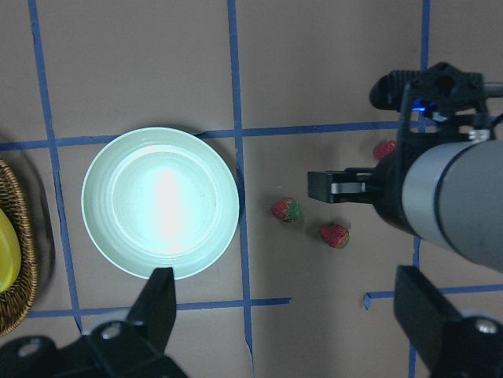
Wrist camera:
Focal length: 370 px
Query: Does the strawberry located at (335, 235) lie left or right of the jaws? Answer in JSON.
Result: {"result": "right"}
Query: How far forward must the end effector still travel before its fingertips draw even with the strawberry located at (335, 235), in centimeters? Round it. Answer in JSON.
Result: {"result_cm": 31}
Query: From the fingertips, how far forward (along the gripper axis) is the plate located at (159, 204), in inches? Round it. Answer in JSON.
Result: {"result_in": 12}
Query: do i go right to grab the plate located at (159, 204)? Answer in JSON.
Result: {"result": false}
